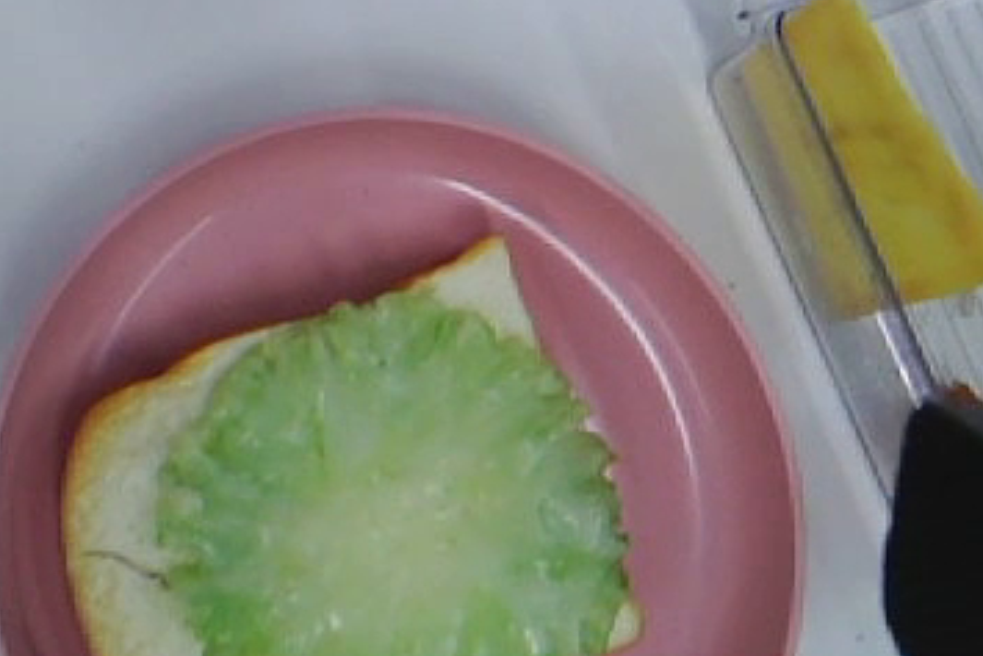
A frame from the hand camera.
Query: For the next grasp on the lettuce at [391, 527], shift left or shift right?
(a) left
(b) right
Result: b
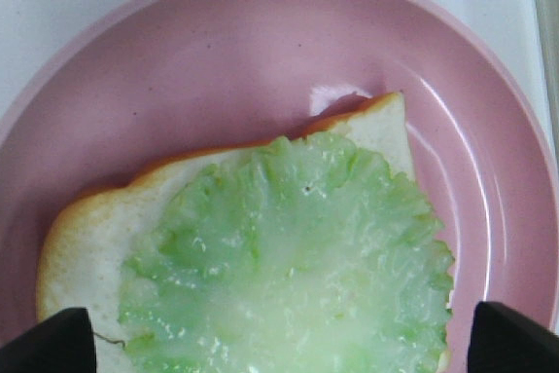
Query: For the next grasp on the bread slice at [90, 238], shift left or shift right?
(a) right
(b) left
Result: b
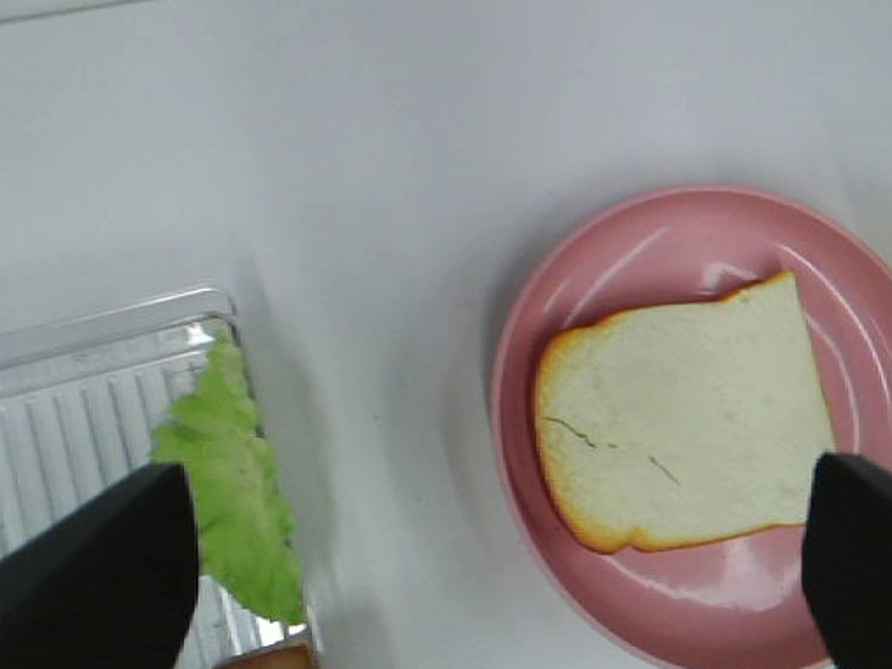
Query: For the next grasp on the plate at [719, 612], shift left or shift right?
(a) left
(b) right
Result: b
